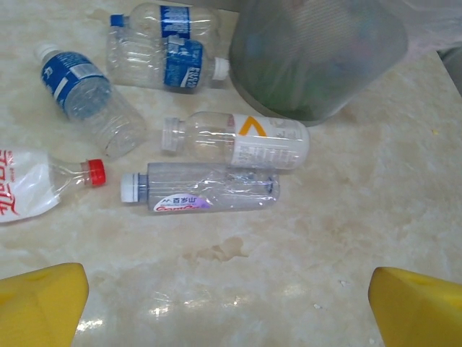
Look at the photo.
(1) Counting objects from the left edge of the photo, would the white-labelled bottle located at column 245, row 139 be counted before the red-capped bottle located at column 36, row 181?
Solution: no
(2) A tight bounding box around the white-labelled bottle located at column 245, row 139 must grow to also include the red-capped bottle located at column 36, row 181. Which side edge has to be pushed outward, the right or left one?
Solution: left
